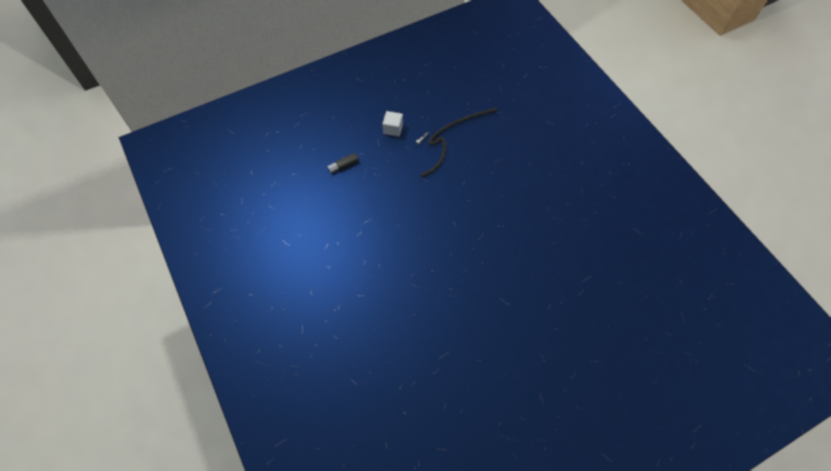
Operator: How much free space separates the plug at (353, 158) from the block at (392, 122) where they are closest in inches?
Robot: 2.6 inches
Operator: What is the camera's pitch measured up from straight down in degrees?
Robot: 28 degrees
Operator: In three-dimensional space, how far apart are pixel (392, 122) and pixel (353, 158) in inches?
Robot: 3.7 inches
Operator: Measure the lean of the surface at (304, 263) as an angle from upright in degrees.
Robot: 90 degrees
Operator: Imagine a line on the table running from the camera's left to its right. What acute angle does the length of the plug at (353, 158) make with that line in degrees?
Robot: 30 degrees
